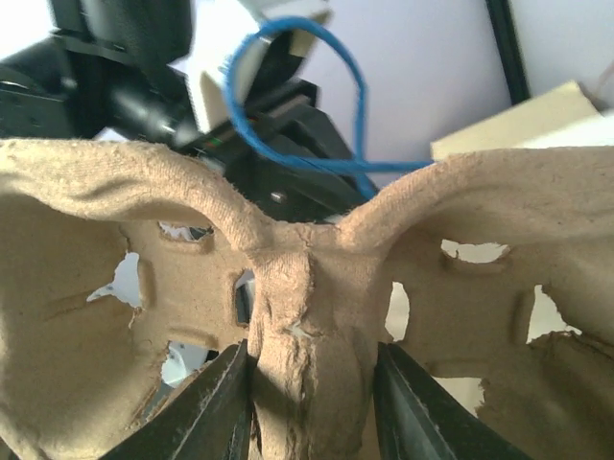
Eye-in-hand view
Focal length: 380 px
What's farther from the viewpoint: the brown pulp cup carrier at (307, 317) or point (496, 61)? That would be point (496, 61).
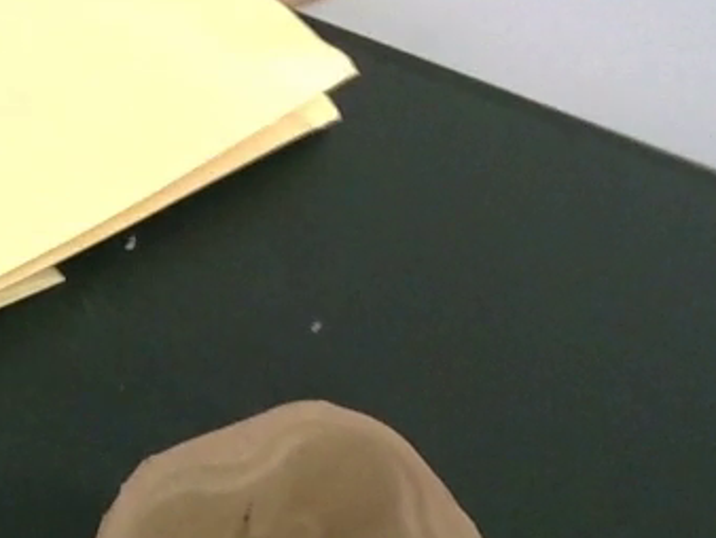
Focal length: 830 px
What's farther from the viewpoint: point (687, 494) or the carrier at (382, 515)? That would be point (687, 494).
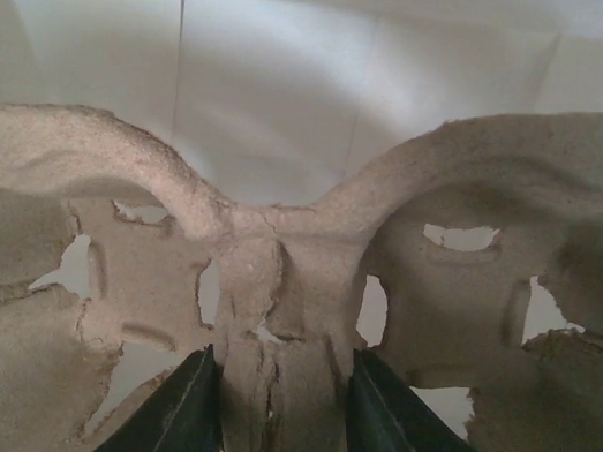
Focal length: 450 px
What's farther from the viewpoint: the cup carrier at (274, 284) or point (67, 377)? That would be point (67, 377).
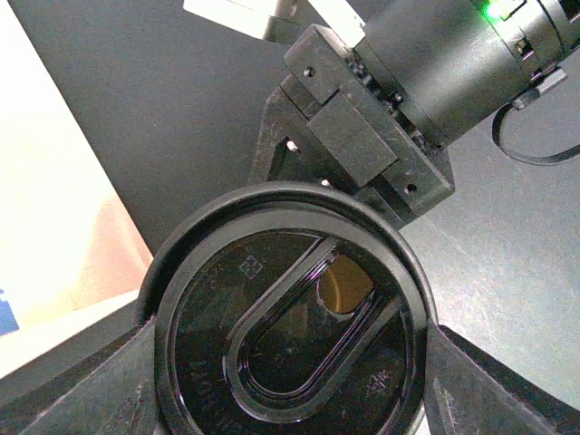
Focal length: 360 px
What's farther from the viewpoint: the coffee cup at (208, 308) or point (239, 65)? That would be point (239, 65).
